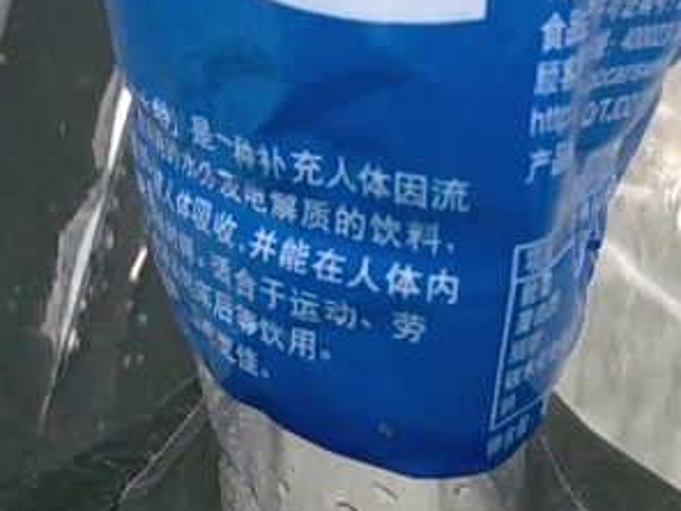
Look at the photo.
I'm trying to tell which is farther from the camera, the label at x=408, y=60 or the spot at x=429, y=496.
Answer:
spot at x=429, y=496
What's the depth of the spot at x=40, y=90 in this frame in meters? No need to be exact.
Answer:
0.33
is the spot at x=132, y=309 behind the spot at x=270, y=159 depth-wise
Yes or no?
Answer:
Yes.
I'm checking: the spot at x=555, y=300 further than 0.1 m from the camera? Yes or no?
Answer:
No.
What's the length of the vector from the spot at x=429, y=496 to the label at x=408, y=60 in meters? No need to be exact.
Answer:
0.04
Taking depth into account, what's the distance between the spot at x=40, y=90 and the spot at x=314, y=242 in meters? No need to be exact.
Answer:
0.29
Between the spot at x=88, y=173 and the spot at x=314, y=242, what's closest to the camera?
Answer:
spot at x=314, y=242
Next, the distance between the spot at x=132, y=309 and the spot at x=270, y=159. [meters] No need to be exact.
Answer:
0.27
